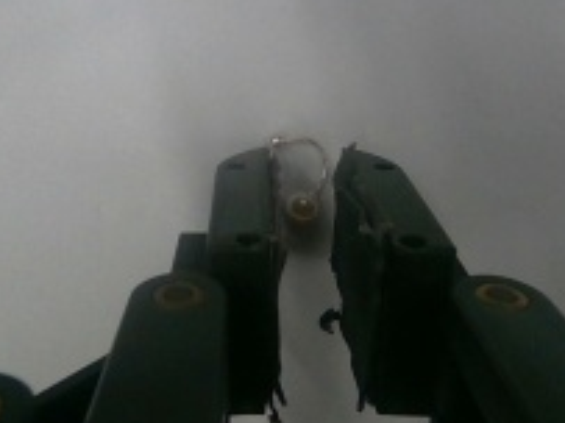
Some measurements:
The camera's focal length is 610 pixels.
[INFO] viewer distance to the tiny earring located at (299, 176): 0.112 m
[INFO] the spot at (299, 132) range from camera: 0.110 m
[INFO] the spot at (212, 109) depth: 0.107 m
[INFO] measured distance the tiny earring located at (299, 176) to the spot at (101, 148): 0.036 m
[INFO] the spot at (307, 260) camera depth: 0.116 m
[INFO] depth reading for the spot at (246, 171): 0.093 m
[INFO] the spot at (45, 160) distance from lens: 0.106 m
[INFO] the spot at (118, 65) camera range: 0.103 m
